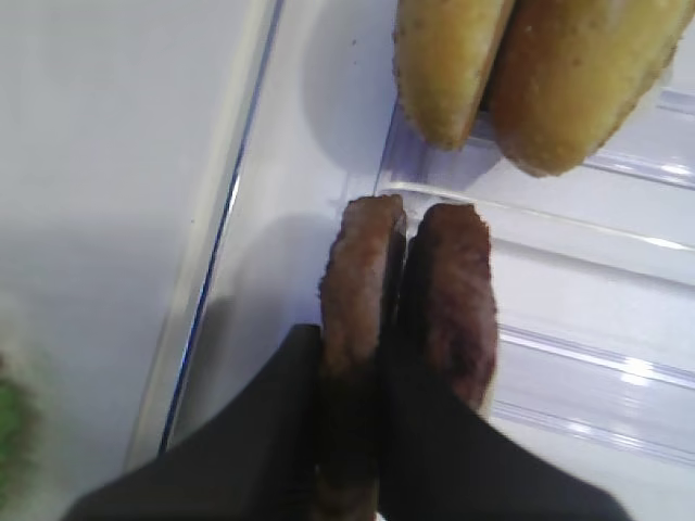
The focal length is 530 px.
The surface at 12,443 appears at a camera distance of 8.1 inches.
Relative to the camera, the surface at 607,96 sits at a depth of 4.8 inches.
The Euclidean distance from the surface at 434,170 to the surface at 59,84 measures 6.3 inches.
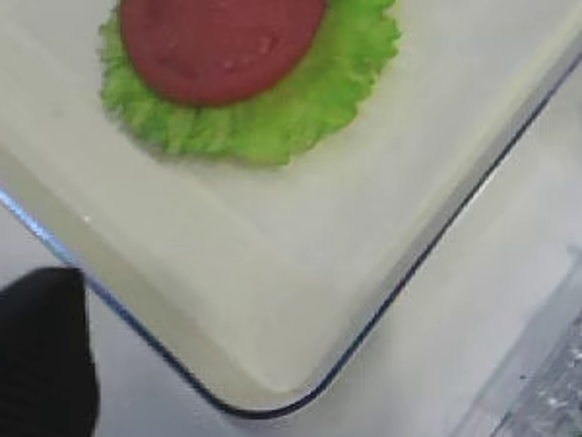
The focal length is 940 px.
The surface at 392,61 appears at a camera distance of 14.0 inches.
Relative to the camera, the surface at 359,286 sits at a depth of 13.2 inches.
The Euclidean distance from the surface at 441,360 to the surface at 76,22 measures 8.2 inches.
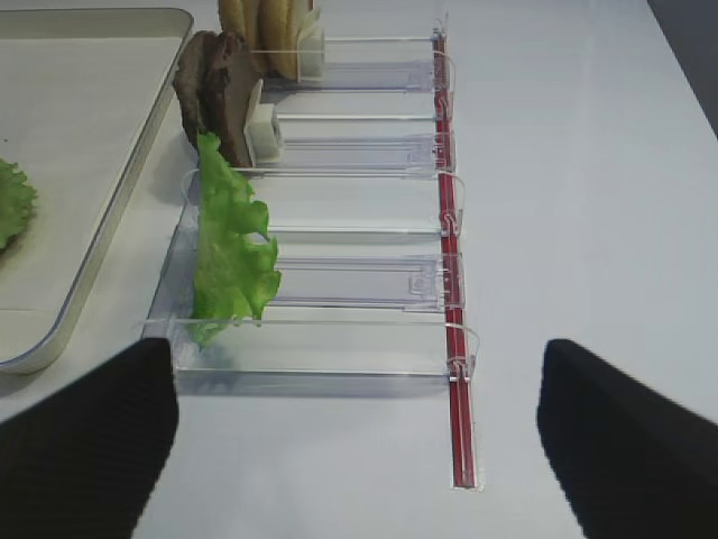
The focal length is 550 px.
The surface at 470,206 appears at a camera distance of 15.1 inches.
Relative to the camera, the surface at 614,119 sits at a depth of 17.0 inches.
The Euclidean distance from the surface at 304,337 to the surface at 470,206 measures 5.9 inches.
